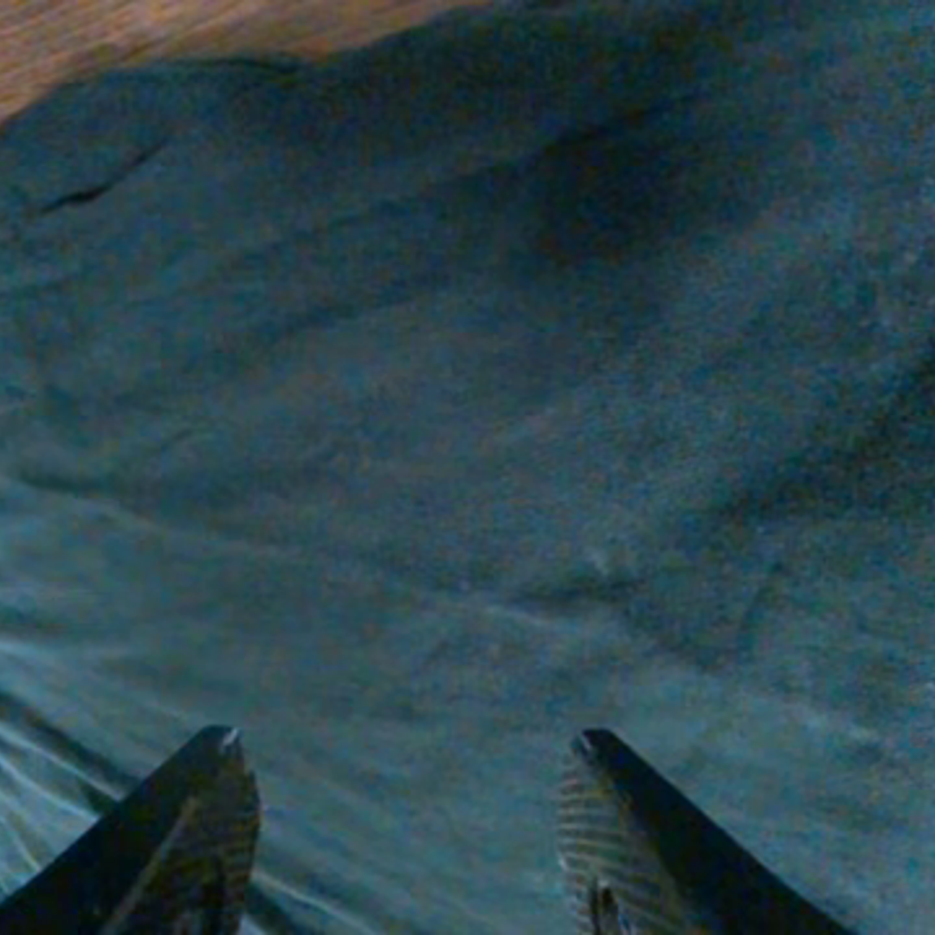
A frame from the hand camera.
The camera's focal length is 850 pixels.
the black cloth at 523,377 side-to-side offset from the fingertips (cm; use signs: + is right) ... +2.3
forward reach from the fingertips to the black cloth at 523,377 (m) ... 0.084
